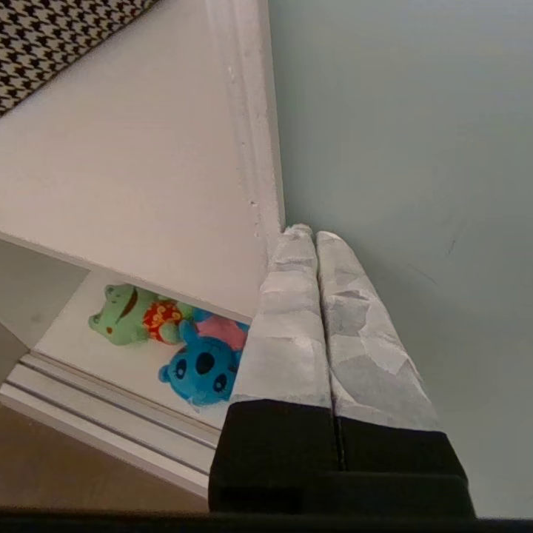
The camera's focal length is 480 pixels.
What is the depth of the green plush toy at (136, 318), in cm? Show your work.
True size ~ 15.4 cm
Edges: (104, 307), (180, 335)
Size in the image = sqrt((180 - 104)**2 + (335 - 307)**2) = 81 px
Distance = focal length * true size / size in the image = 480 * 15.4 / 81 = 91.3 cm
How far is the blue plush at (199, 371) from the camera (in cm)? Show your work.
True size ~ 11.4 cm
Edges: (187, 400), (214, 338)
Size in the image = sqrt((214 - 187)**2 + (400 - 338)**2) = 68 px
Distance = focal length * true size / size in the image = 480 * 11.4 / 68 = 80.5 cm
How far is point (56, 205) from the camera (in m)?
0.498
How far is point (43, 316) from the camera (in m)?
0.949
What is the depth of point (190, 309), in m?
0.902
